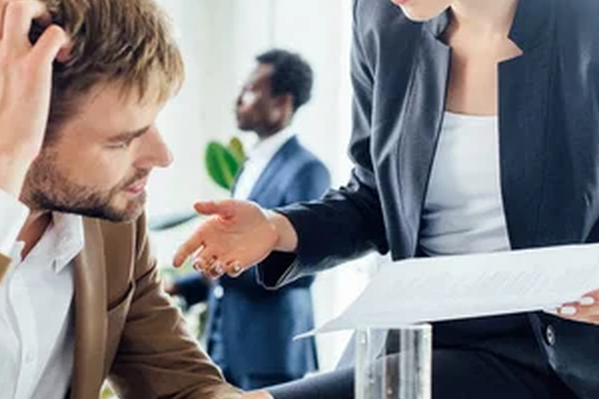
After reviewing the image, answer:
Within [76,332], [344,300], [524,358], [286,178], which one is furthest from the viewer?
[344,300]

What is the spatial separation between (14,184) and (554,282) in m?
0.51

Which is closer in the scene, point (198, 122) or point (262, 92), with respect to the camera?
point (262, 92)

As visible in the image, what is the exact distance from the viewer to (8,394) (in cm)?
132

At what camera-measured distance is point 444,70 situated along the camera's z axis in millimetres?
1770

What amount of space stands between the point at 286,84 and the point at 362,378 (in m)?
3.66

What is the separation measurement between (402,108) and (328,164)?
10.9 feet

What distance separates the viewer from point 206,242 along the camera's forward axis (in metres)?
1.66

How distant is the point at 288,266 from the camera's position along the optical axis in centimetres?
177

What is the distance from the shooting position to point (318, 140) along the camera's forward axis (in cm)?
521

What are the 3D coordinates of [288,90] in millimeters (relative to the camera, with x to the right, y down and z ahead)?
(-37, -369, 4673)

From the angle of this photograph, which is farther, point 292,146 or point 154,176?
point 154,176

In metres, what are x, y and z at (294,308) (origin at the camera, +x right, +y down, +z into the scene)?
(-0.02, 0.34, 4.33)

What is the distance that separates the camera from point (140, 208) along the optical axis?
1.40 m

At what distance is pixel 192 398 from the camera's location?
144cm

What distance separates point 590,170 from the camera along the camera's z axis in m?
1.67

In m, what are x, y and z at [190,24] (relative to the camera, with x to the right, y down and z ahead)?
(-0.45, -0.73, 5.71)

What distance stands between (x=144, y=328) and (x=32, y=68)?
403 millimetres

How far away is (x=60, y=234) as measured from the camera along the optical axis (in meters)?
1.39

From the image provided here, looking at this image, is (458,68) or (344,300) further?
(344,300)

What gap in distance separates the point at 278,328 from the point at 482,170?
263cm

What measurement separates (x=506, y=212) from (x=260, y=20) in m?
3.98

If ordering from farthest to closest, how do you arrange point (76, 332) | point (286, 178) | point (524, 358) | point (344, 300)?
point (344, 300) > point (286, 178) > point (524, 358) > point (76, 332)
